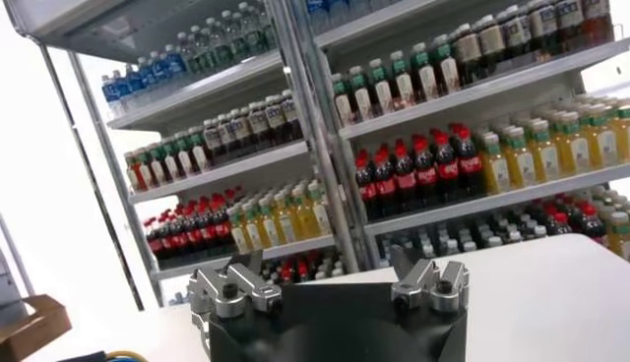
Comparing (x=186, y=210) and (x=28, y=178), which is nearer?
(x=186, y=210)

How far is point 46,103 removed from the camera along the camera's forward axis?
7.308 feet

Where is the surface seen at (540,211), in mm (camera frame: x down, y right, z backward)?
(96, 793, -1154)

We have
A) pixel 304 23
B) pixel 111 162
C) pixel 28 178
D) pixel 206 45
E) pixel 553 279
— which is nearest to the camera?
pixel 553 279

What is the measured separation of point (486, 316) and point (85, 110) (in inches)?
96.49

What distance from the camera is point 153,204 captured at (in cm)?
212.1

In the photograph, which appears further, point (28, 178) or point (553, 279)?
point (28, 178)

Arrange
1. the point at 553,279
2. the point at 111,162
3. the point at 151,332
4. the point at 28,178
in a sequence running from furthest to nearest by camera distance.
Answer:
1. the point at 28,178
2. the point at 111,162
3. the point at 151,332
4. the point at 553,279

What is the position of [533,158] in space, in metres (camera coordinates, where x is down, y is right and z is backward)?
(-0.082, 0.674, -1.018)

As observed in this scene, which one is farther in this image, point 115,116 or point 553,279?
point 115,116

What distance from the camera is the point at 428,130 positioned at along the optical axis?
135.6 centimetres

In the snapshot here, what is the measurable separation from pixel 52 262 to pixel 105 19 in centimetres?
211.8

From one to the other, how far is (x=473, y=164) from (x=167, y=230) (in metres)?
1.232

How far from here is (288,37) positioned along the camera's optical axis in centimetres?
103.8

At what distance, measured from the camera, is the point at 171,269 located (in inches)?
55.58

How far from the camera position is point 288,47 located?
104.2 cm

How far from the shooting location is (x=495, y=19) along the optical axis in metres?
1.017

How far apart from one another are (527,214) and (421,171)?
44.7 cm

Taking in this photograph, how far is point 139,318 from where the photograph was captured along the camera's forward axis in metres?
0.787

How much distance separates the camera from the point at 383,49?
134.3 centimetres

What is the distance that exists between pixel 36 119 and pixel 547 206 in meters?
3.072

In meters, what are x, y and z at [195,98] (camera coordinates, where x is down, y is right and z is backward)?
(-0.365, -0.522, -1.379)

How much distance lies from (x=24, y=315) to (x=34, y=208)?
93.3 cm
